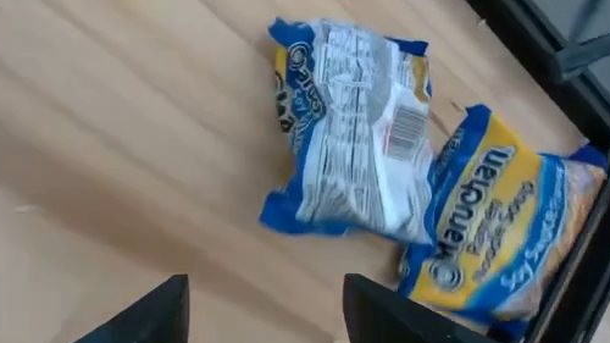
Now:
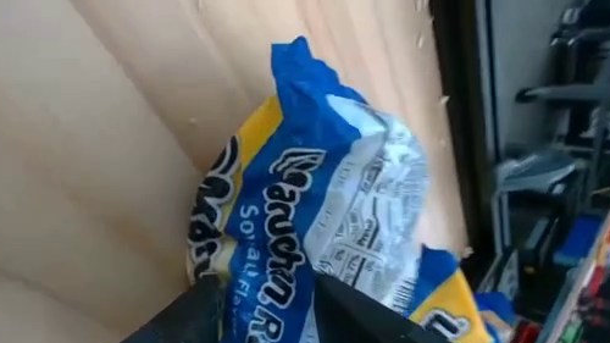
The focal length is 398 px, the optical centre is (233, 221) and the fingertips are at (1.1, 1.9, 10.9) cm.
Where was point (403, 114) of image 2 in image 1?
[431, 30]
